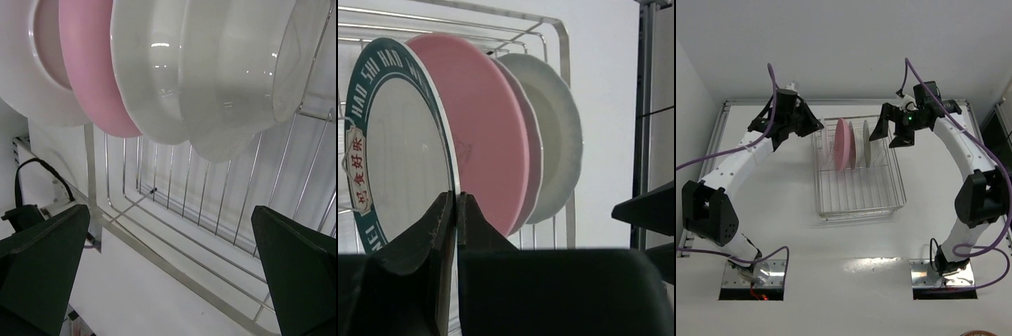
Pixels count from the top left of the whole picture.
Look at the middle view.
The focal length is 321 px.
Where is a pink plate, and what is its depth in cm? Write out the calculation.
Pixel: (488, 126)
Opposite edges: (449, 35), (517, 219)
Apparent size = sqrt((517 - 449)**2 + (219 - 35)**2) = 196 px
Real size ~ 14.7 cm
Distance = focal length * real size / apparent size = 321 * 14.7 / 196 = 24.1 cm
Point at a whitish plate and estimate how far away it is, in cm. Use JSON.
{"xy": [558, 138], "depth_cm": 28.9}
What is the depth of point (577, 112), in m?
0.278
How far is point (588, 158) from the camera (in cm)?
61.0
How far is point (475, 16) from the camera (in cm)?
43.1
